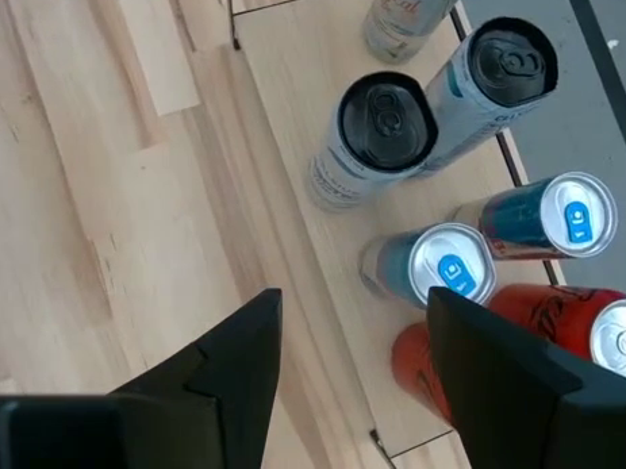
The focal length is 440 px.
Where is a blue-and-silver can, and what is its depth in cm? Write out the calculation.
Location: (552, 219)
Endpoints: (525, 186), (548, 258)
Size in the image = √((548 − 525)² + (258 − 186)²) = 76 px
Real size ≈ 4.8 cm
Depth = focal length × real size ÷ size in the image = 440 × 4.8 ÷ 76 = 27.8 cm
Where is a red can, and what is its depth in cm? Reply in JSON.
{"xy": [417, 376], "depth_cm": 31.2}
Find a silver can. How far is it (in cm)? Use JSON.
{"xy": [434, 257], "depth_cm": 25.1}
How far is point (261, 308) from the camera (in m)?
0.090
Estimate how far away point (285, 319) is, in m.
0.409
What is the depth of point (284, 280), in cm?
41.2
